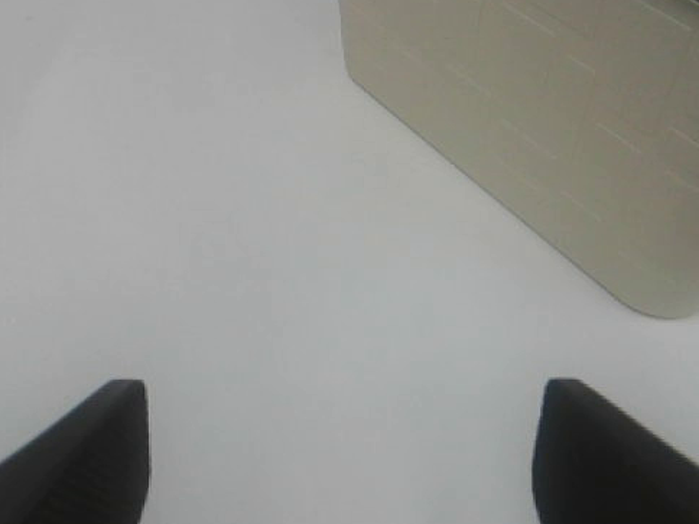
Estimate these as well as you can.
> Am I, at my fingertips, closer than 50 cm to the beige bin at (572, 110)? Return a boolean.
True
